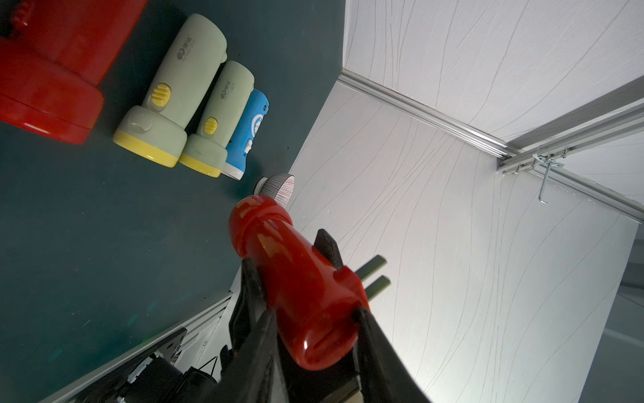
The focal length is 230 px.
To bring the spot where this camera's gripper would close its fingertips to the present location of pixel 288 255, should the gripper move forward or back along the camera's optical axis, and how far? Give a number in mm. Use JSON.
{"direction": "forward", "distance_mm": 21}

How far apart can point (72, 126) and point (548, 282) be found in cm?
96.7

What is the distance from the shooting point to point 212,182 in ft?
1.098

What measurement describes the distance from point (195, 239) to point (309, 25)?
39.2 centimetres

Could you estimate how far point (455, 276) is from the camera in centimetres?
64.4

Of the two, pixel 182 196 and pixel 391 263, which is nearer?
pixel 182 196

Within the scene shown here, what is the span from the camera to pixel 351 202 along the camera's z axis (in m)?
0.693

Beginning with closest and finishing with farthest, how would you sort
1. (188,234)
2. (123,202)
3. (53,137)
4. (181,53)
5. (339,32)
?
1. (53,137)
2. (181,53)
3. (123,202)
4. (188,234)
5. (339,32)

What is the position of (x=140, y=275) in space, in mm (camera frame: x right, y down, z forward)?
(-224, 95, 283)

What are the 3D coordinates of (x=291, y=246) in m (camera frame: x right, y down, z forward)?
(-0.015, 0.026, 0.122)

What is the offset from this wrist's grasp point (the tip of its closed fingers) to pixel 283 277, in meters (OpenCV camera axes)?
(-0.017, -0.014, 0.011)

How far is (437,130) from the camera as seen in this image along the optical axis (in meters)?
0.714

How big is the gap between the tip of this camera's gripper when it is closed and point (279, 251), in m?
0.041

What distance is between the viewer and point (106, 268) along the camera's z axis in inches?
9.19

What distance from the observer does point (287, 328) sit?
0.300ft

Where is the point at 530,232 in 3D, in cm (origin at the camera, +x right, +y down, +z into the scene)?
(61.5, 10.2, 65.3)

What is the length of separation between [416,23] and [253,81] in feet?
1.404

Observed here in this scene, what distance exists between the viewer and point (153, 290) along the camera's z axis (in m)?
0.321

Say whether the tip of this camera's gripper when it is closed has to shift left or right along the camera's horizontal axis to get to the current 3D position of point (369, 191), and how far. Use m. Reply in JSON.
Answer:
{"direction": "right", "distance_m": 0.157}

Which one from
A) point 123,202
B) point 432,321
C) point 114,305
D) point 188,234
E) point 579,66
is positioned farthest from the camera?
point 432,321

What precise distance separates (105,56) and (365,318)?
18.6 centimetres

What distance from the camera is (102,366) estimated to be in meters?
0.296

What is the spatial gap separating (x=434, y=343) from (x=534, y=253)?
14.80 inches

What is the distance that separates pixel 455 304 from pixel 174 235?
70.7cm

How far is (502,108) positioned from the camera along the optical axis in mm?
564

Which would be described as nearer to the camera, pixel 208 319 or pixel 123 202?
pixel 123 202

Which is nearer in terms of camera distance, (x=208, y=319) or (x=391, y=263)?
(x=208, y=319)
